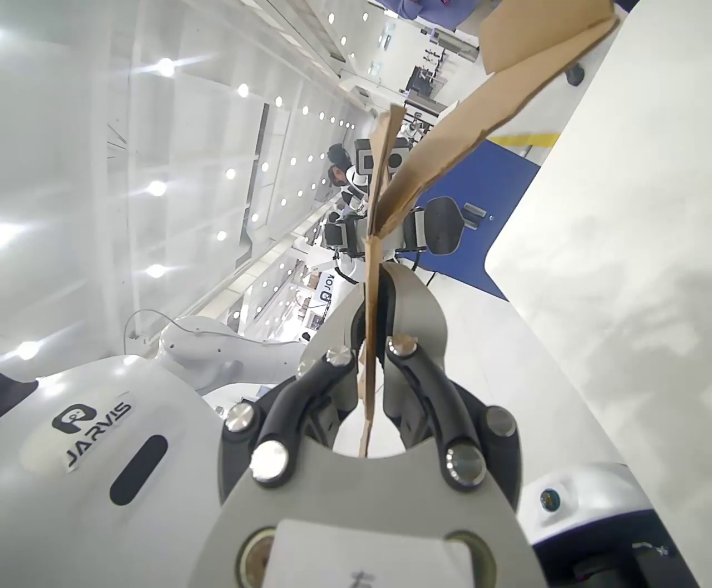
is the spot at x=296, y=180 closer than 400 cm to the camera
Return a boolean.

False

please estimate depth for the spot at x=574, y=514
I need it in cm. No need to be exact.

Its depth is about 52 cm.

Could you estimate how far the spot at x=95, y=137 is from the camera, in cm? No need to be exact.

Around 261 cm.

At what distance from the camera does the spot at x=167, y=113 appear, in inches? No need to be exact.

Depth: 128 in.

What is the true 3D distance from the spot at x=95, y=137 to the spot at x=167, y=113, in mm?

962 mm or so.

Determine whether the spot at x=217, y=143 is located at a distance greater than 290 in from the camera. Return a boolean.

False

